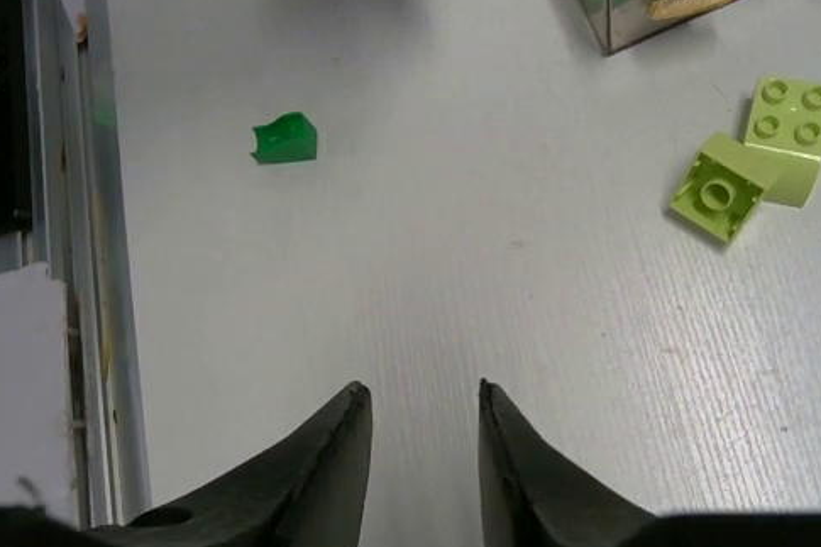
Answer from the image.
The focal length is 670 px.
the small green lego at x=728, y=178 grasp width (centimeters) = 3.1
measured depth of the small green lego at x=728, y=178 (centimeters) = 26.9
